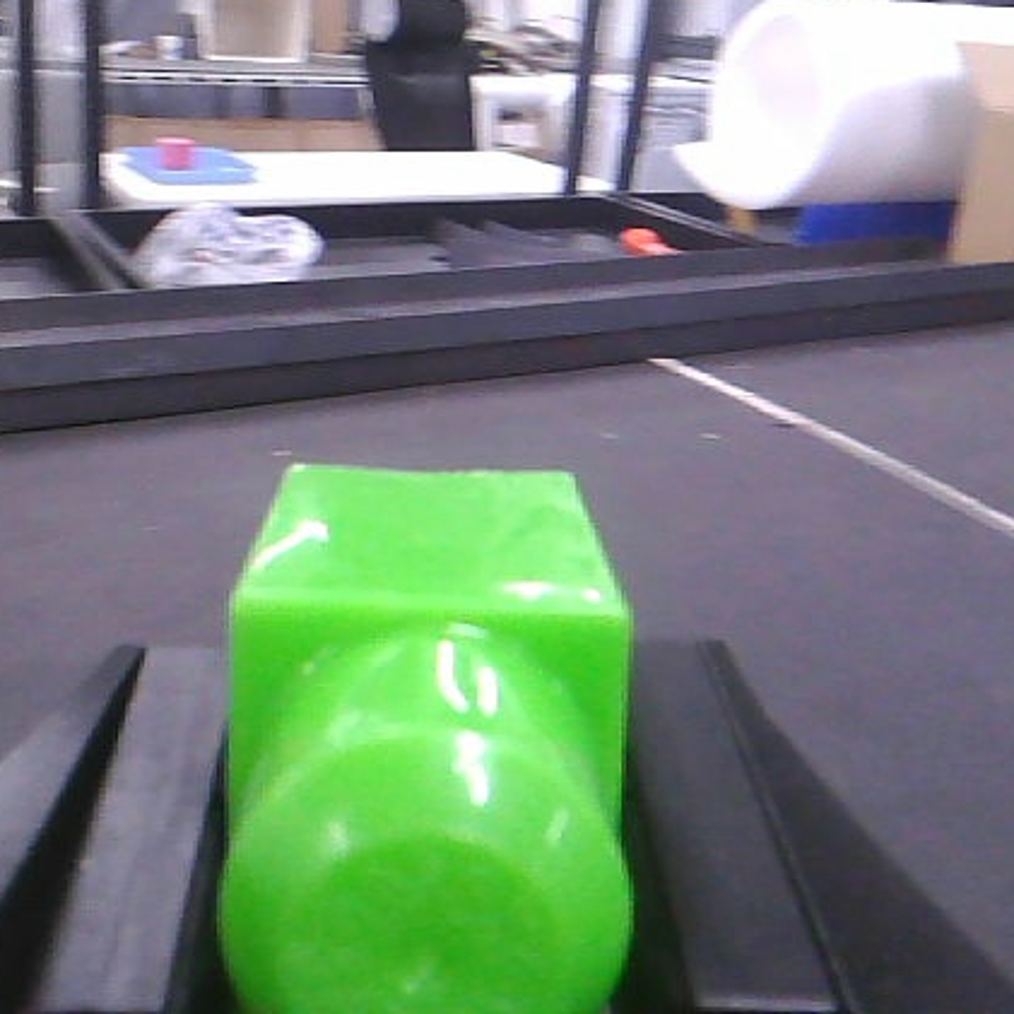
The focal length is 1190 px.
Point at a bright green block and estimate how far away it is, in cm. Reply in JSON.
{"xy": [429, 617], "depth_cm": 10.3}
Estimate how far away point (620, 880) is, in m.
0.091
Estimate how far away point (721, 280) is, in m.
1.439
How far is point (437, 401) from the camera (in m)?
1.158
